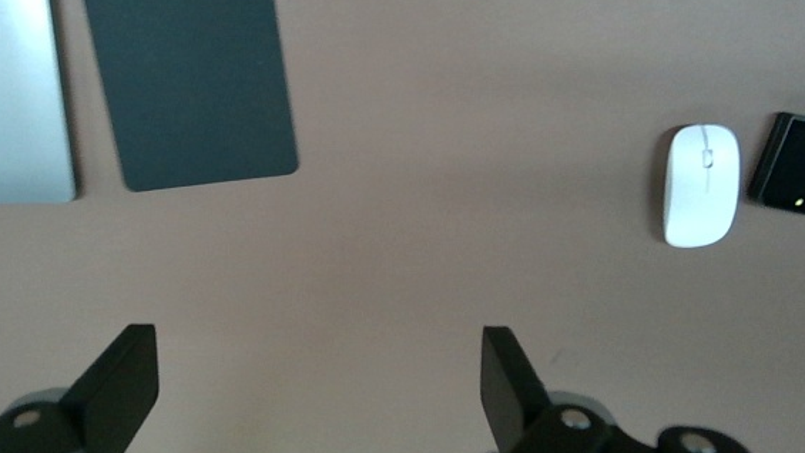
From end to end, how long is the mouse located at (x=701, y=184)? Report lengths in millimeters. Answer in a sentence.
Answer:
The object referred to as the mouse located at (x=701, y=184) is roughly 112 millimeters long.
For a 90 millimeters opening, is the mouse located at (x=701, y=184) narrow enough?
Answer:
yes
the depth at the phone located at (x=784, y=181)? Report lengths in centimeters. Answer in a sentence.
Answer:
In camera coordinates, the phone located at (x=784, y=181) has a depth of 48.1 centimeters.
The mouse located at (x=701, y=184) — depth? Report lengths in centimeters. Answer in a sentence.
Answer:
The mouse located at (x=701, y=184) is at a depth of 47.1 centimeters.
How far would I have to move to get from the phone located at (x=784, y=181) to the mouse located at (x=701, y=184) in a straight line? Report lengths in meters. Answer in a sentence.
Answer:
A string stretched from the phone located at (x=784, y=181) to the mouse located at (x=701, y=184) would measure 0.080 meters.
